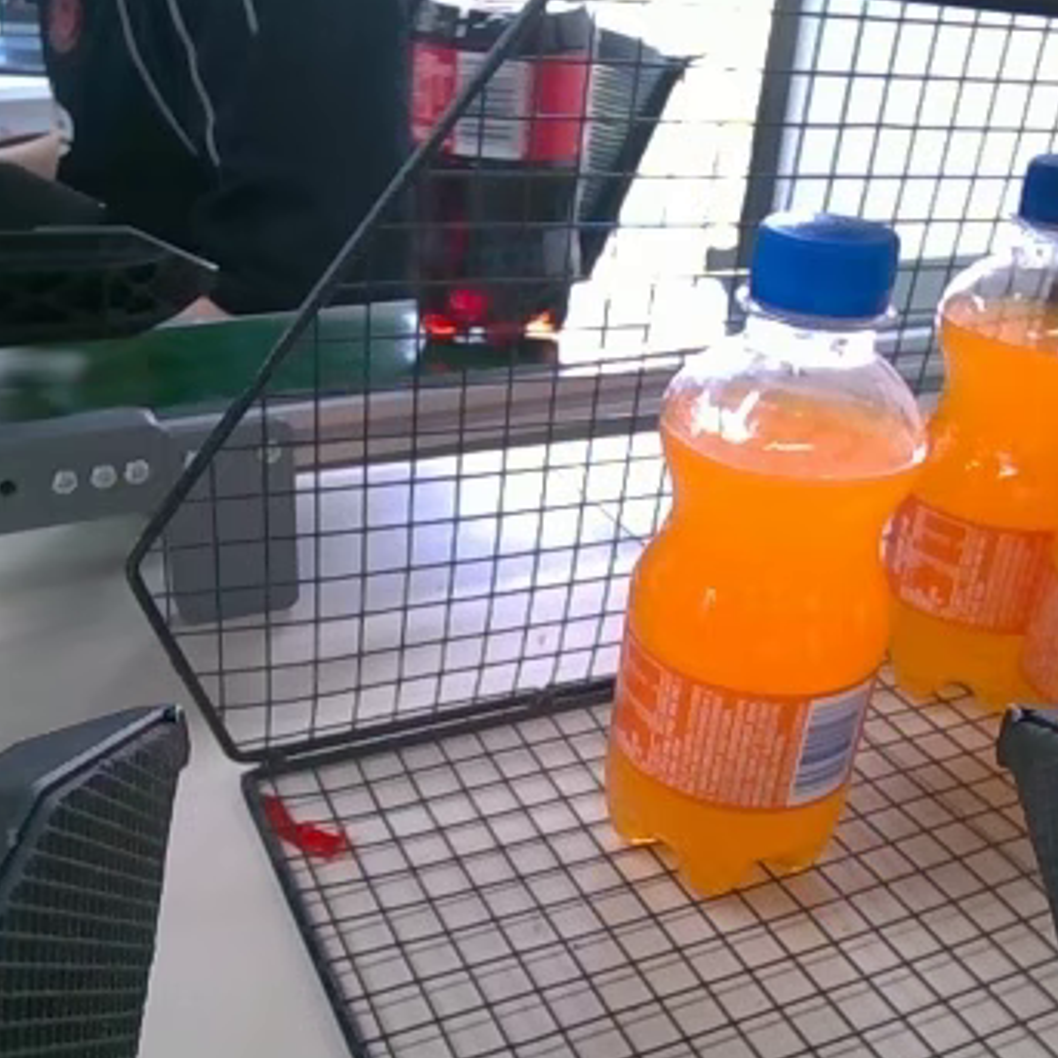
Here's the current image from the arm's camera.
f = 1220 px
The distance between the lens and the bottle at (791, 430) is 25.2 cm.
The real-world width of the bottle at (791, 430) is close to 5.0 cm.
The estimated length of the bottle at (791, 430) is 15.9 cm.
